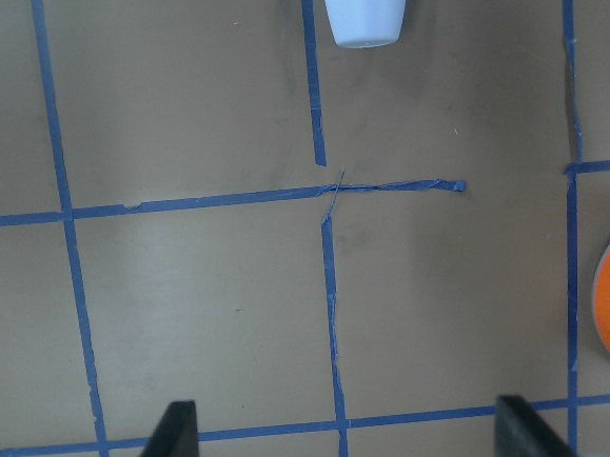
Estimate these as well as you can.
Q: Okay, the point at [456, 270] versus the point at [375, 16]: which one's closer to the camera?
A) the point at [456, 270]
B) the point at [375, 16]
A: B)
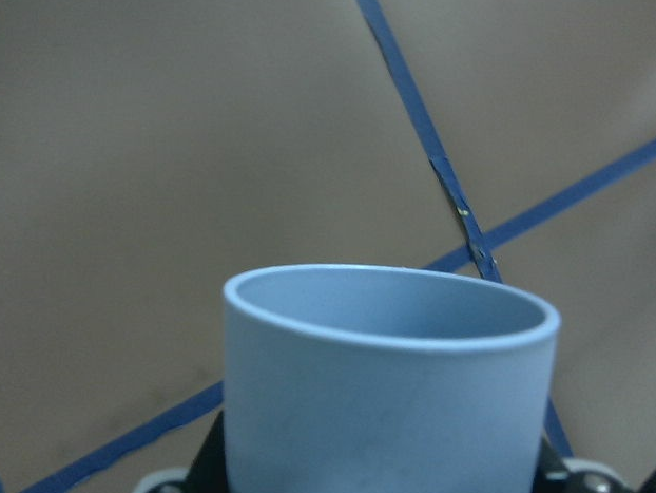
Q: Okay, the point at [44, 441] versus the point at [605, 155]: which one's closer to the camera?
A) the point at [605, 155]
B) the point at [44, 441]
A: B)
